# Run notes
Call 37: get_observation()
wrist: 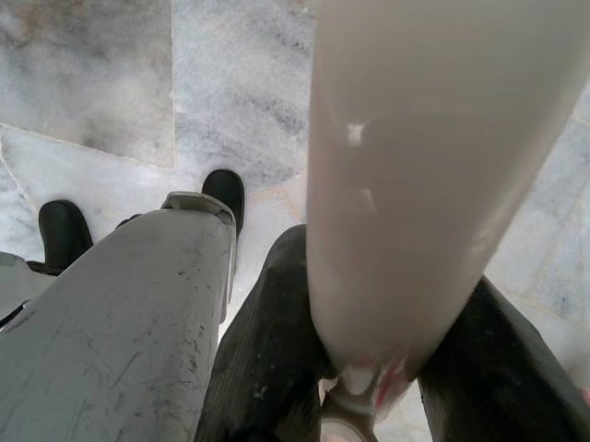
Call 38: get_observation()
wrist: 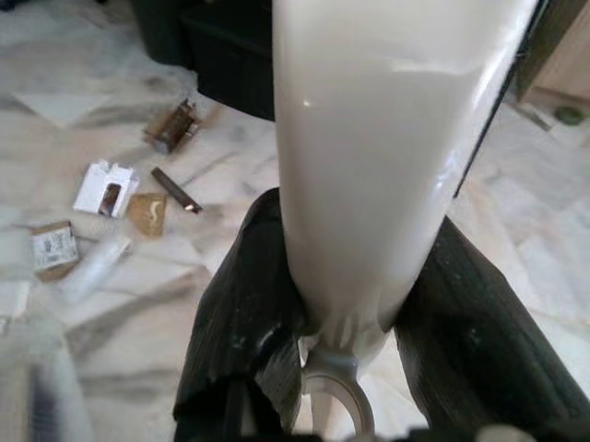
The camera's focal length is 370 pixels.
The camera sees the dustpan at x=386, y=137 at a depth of 64 millimetres.
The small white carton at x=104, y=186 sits 932 millimetres from the camera.
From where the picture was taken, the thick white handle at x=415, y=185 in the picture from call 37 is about 60 millimetres away.
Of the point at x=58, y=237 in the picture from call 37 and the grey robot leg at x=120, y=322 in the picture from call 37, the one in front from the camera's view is the grey robot leg at x=120, y=322 in the picture from call 37.
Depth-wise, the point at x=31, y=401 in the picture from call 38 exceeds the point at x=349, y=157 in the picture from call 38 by 647 millimetres.
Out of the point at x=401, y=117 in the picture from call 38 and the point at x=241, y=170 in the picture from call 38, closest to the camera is the point at x=401, y=117 in the picture from call 38.
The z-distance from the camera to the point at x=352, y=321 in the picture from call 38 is 65 millimetres.
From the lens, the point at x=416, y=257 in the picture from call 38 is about 60 millimetres away.
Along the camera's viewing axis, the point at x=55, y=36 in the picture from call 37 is 554 millimetres out.
